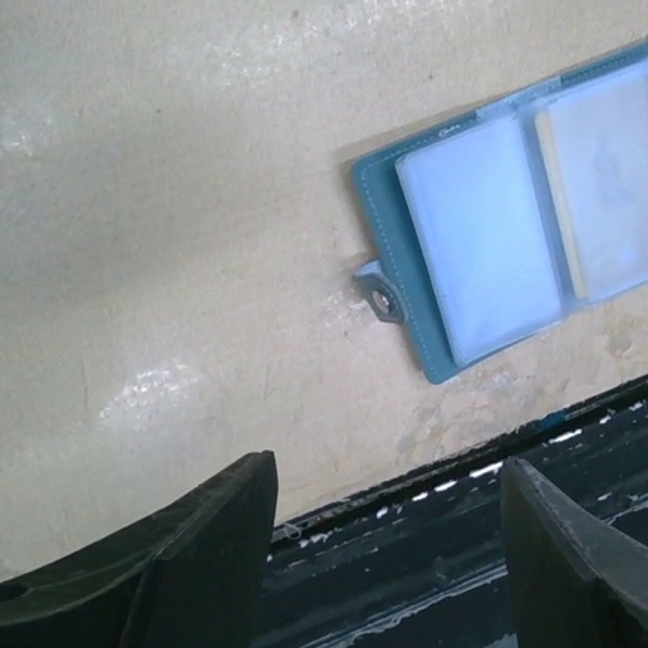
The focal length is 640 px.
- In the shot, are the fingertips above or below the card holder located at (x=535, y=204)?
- Below
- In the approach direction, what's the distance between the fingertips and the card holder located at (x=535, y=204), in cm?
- ~14.9 cm
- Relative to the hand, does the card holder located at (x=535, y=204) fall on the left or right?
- Right
